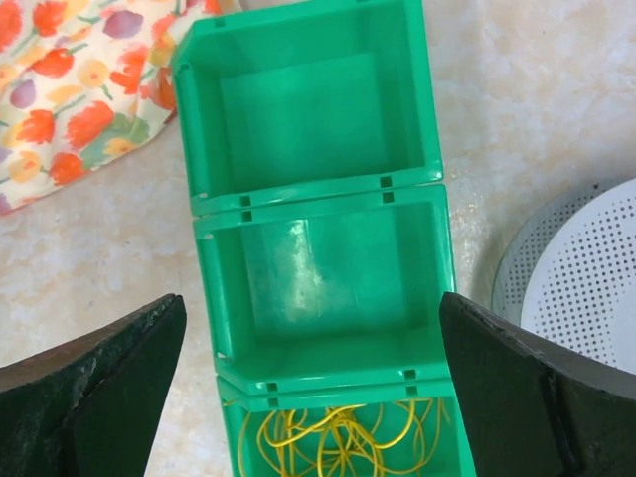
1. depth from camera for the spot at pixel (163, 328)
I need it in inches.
I'd estimate 5.0 in.
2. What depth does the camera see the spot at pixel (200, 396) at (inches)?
I'd estimate 14.5 in.
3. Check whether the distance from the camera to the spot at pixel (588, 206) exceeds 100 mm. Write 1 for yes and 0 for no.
1
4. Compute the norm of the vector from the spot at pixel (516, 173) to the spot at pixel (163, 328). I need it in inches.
It's about 11.5 in.
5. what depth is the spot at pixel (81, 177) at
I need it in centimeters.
Estimated at 36.9 cm.
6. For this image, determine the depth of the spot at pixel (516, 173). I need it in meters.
Somewhere near 0.328 m.
